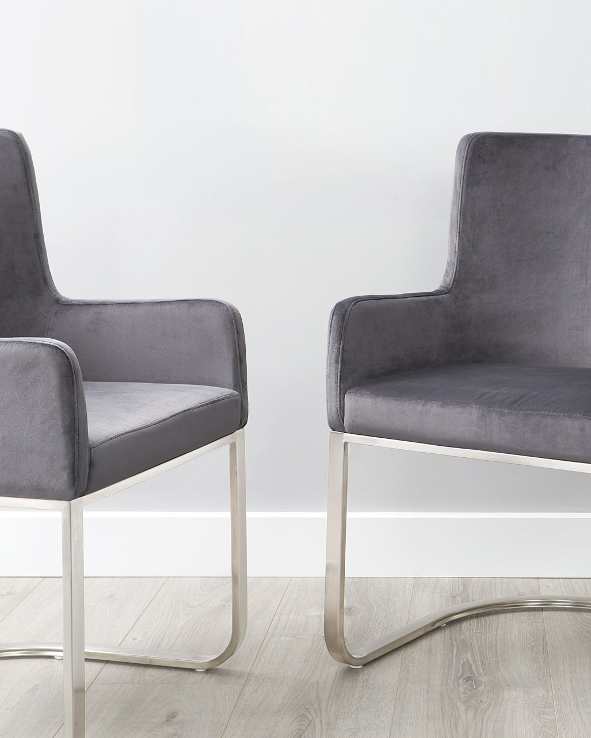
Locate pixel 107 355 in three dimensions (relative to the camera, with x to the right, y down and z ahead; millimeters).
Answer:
(-337, -25, 2078)

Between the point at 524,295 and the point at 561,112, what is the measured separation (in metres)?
0.45

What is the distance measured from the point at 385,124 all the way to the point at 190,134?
417mm

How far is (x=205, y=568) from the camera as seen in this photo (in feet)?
8.47

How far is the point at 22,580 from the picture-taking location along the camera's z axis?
100 inches

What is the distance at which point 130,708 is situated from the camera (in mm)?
1888

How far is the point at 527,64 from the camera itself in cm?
243

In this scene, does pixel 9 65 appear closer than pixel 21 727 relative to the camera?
No

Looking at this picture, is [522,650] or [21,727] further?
[522,650]

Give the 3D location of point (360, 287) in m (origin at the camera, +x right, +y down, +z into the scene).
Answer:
(0.14, -0.18, 2.52)

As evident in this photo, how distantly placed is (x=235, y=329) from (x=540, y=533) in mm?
931

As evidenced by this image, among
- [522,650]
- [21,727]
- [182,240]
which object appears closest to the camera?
[21,727]

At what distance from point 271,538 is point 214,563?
0.14 meters

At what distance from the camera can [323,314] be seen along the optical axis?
2532 mm

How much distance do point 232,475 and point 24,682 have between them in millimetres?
496

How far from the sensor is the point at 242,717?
1847mm

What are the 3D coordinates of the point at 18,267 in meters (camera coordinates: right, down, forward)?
(-0.50, -0.18, 2.10)

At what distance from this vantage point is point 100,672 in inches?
80.7

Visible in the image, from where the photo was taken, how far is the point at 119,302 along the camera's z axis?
81.5 inches

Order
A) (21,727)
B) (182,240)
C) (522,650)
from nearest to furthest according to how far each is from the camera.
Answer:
(21,727)
(522,650)
(182,240)

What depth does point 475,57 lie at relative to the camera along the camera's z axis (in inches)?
96.1

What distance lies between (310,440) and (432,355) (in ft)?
1.60
